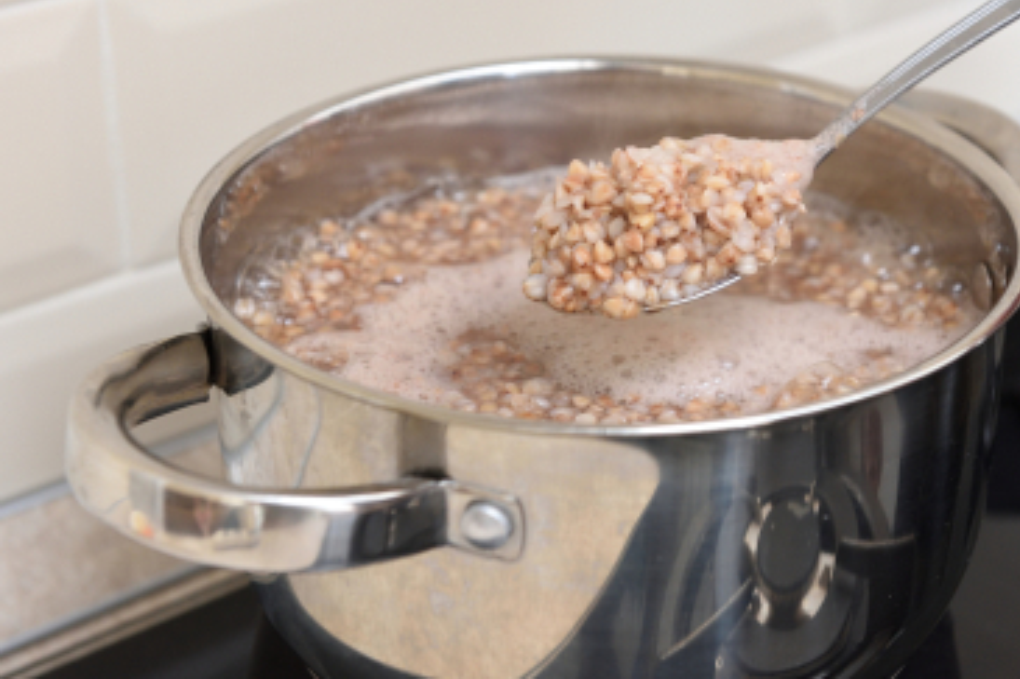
Camera distance of the pot handle seen at <252, 509>?
Answer: Approximately 429 mm.
Work out how far the point at <107, 465> is from the camera's viewpoint.
Answer: Approximately 434 mm.
At what distance from the camera does the metal spoon seen at <976, 29> appear?
Answer: Approximately 550 mm.
For this image, is the point at <504, 305> less than 1400 mm away from the camera?
Answer: Yes.
The point at <859, 529> is how far from the camera?
Answer: Approximately 462 mm.
How far does the point at <744, 314> lie from the point of view of this shot?
Answer: Approximately 557 mm.
What's the spatial distance between the point at <859, 529> and the metal spoon seen at <976, 29>?
Answer: Approximately 147 mm.
